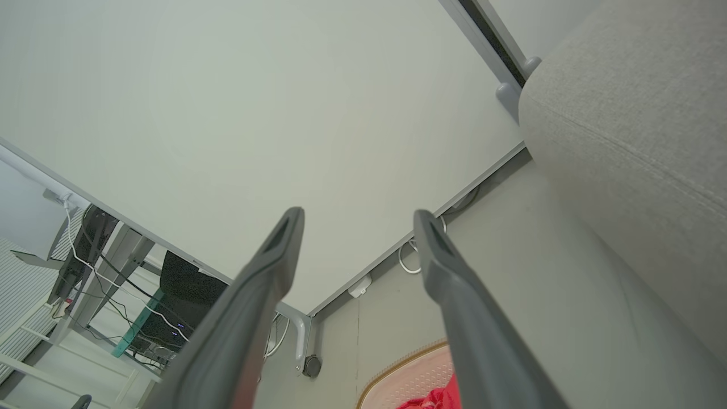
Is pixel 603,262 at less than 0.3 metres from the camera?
No

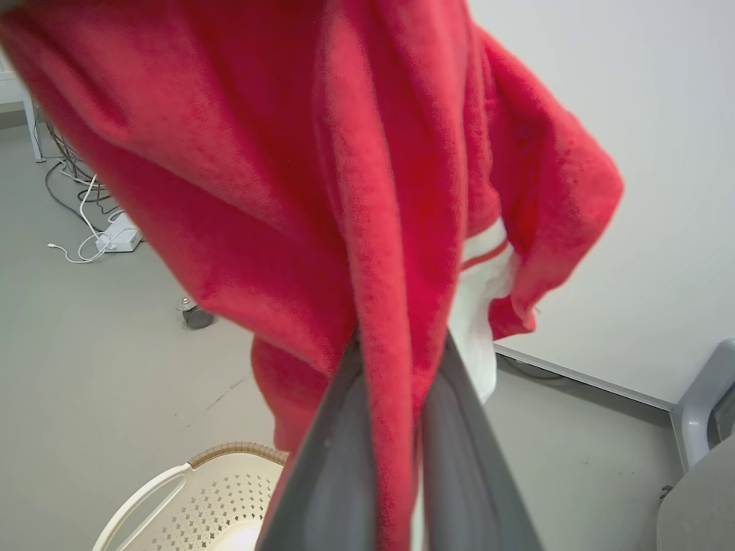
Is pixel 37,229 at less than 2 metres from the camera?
Yes

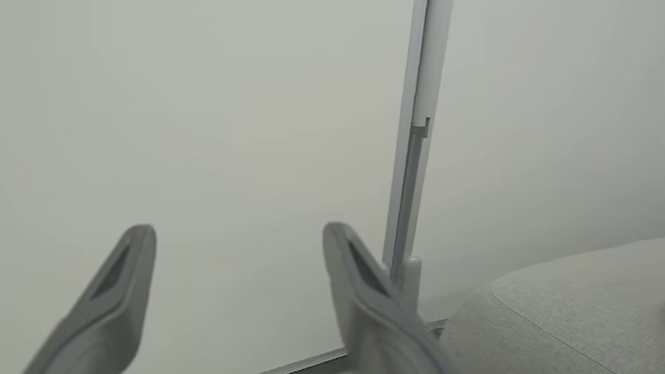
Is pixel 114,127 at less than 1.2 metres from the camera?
Yes

